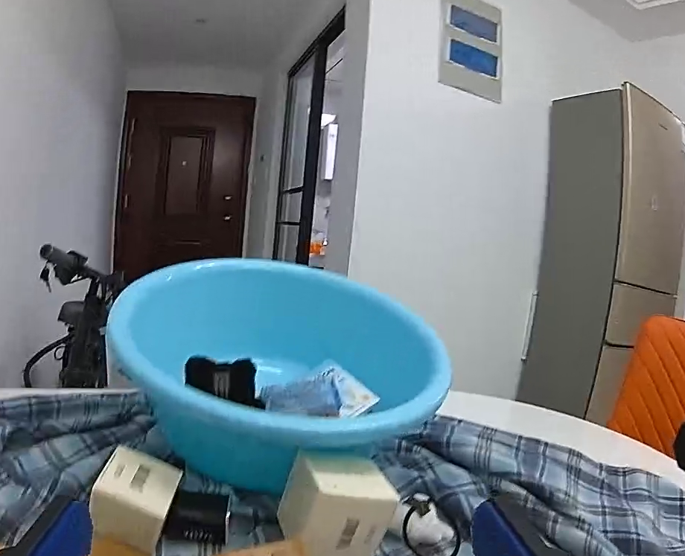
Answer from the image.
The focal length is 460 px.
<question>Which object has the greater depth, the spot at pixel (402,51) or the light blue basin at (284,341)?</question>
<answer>The spot at pixel (402,51).</answer>
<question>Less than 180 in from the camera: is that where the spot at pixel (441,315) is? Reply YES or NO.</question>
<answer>YES.</answer>
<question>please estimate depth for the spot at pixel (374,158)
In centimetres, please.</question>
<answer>170.1 cm.</answer>
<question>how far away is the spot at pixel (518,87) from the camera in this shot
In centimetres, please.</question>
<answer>186.6 cm.</answer>
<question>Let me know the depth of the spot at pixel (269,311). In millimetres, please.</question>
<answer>529 mm.</answer>
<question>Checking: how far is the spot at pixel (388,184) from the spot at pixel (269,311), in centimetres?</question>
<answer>129.3 cm.</answer>
